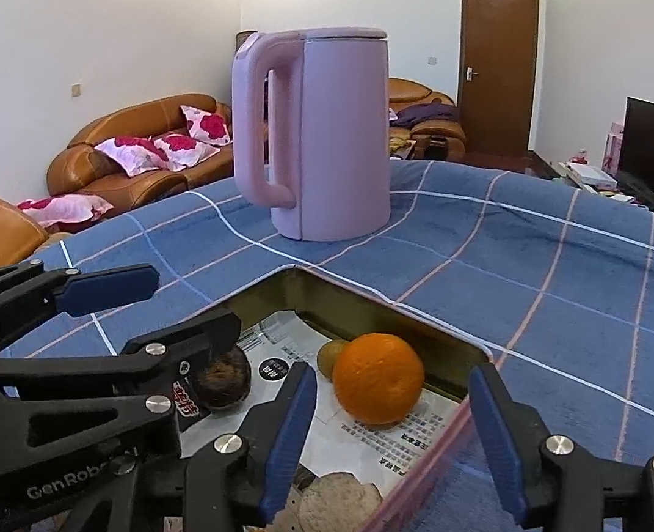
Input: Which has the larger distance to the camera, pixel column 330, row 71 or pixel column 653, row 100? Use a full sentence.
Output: Comparing pixel column 653, row 100 and pixel column 330, row 71, the more distant object is pixel column 653, row 100.
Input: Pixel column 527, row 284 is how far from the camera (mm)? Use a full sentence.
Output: The distance from the camera to pixel column 527, row 284 is 286 mm.
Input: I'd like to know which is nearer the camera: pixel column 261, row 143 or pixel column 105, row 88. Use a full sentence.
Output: When pixel column 261, row 143 and pixel column 105, row 88 are compared by distance to the camera, the closer is pixel column 261, row 143.
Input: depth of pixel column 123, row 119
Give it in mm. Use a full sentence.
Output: From the viewpoint of this photo, pixel column 123, row 119 is 2219 mm away.
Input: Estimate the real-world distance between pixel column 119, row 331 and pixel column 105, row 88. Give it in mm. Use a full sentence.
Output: Taking depth into account, pixel column 119, row 331 and pixel column 105, row 88 are 2904 mm apart.
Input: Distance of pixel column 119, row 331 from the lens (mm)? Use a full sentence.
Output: The z-distance from the camera to pixel column 119, row 331 is 264 mm.
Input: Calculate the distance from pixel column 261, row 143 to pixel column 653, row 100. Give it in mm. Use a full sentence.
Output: The vector from pixel column 261, row 143 to pixel column 653, row 100 has a length of 2194 mm.
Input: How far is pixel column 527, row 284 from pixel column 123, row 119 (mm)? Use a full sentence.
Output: The actual distance between pixel column 527, row 284 and pixel column 123, row 119 is close to 2735 mm.
